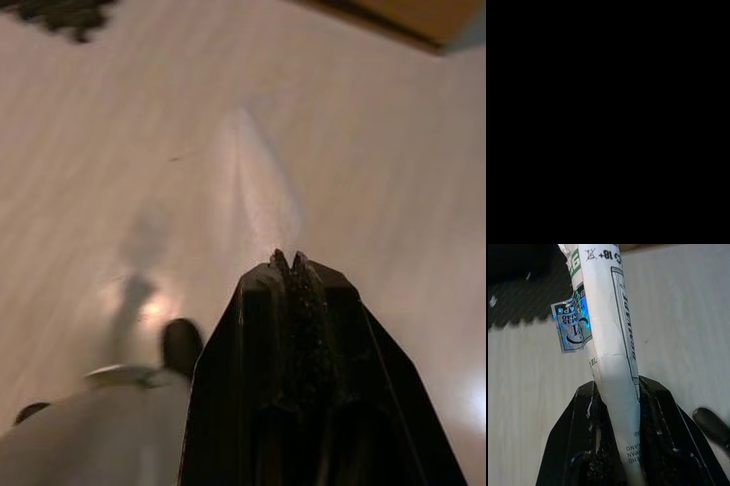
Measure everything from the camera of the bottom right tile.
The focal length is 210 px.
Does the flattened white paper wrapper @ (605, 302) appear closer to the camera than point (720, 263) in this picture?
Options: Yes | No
Yes
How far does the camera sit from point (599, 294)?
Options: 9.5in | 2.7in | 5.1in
2.7in
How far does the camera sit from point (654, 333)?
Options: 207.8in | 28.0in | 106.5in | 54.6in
28.0in
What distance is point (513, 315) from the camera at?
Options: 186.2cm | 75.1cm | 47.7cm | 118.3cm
75.1cm
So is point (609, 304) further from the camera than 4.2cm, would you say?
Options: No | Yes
Yes
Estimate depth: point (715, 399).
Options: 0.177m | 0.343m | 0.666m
0.666m
